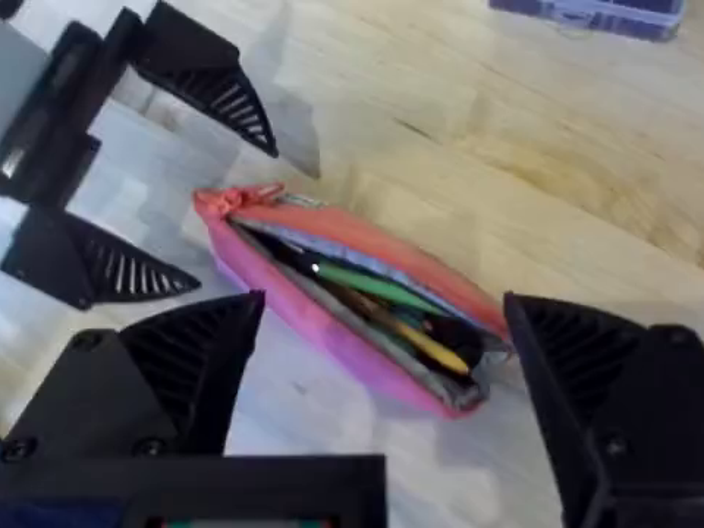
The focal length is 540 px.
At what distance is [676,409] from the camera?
0.114 meters

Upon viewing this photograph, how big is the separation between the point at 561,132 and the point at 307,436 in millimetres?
289

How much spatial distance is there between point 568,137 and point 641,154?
2.00 inches

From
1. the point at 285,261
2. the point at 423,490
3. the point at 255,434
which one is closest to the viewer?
the point at 285,261

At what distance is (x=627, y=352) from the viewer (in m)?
0.138

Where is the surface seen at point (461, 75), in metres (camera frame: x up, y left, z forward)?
(0.142, -0.082, 0.397)

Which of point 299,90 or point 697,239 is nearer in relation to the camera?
point 697,239

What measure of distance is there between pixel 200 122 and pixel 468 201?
228 millimetres

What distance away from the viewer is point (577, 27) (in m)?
0.377

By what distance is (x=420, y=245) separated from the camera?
1.291ft

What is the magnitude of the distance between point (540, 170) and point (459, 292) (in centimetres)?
12.8

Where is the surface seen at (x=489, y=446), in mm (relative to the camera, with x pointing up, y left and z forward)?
(-127, -96, 371)

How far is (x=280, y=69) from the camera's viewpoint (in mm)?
431

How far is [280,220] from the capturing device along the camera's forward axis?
0.321 metres

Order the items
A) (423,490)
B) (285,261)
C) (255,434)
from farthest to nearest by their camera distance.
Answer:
(255,434)
(423,490)
(285,261)

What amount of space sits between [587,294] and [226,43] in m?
0.284

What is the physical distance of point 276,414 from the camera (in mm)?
409

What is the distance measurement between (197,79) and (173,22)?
0.033m

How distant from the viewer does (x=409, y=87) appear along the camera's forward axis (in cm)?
40.5

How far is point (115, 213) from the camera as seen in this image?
0.456 meters

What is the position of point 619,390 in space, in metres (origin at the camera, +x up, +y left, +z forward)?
(-0.029, -0.062, 0.121)

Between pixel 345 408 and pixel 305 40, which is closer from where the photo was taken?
pixel 345 408

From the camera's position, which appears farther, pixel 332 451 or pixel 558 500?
pixel 332 451
